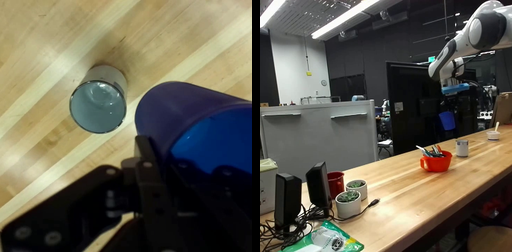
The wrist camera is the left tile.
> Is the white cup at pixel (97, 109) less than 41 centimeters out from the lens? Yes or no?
yes
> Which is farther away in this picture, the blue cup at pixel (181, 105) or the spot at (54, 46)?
spot at (54, 46)
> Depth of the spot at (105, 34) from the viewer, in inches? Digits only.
14.8
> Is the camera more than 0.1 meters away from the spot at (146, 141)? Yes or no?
yes
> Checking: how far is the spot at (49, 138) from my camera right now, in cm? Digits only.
46.4
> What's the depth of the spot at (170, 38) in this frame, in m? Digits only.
0.378
